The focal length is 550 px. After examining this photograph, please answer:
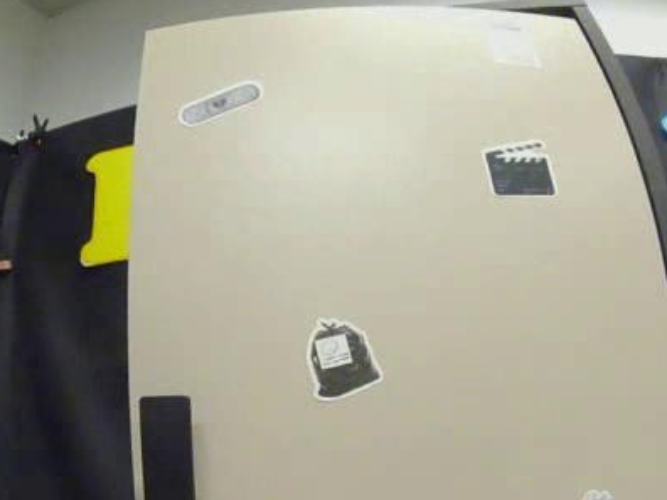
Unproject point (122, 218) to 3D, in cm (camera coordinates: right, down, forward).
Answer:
(-45.1, -9.4, 111.0)

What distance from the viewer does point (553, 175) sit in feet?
1.101

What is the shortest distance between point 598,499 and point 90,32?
2.197 metres

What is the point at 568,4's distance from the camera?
40.1 centimetres

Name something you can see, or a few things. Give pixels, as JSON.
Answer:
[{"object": "ajar cabinet door", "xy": [400, 423]}]

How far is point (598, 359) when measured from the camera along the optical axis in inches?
11.59

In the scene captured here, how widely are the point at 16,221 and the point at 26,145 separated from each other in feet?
0.936

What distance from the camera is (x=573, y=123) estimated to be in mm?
351

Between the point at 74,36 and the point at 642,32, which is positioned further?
the point at 74,36

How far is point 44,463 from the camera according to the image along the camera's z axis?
0.908 m

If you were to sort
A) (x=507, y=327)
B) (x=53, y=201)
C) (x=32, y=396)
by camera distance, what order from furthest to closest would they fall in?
(x=53, y=201) → (x=32, y=396) → (x=507, y=327)

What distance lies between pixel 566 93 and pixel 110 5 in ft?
6.788

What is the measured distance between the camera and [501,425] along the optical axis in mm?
284

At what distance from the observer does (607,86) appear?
1.198 ft

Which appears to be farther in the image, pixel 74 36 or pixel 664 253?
pixel 74 36

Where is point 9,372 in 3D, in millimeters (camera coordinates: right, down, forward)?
(-687, 267, 968)

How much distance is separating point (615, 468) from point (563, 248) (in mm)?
156

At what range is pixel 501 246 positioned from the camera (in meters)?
0.320
